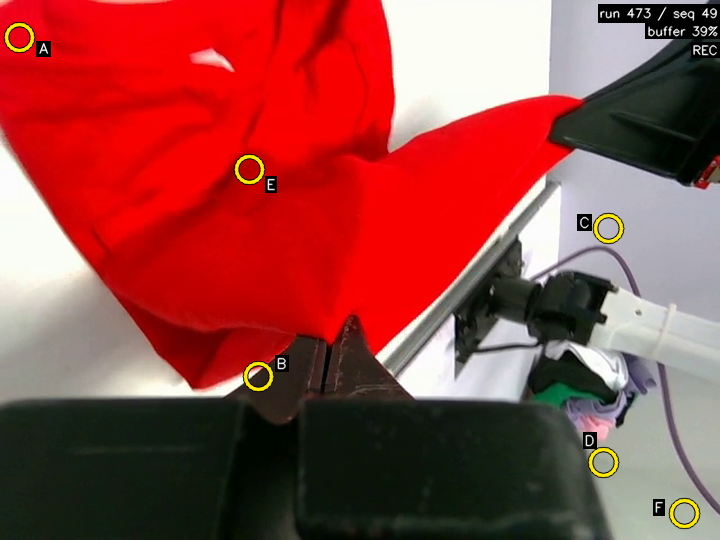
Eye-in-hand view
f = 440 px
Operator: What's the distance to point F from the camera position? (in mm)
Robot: Approximately 1133 millimetres.
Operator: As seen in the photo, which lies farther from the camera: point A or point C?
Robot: Point C.
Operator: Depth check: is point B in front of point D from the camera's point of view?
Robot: Yes.
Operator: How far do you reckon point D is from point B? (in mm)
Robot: Approximately 1470 millimetres.
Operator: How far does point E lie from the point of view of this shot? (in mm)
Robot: Approximately 262 millimetres.
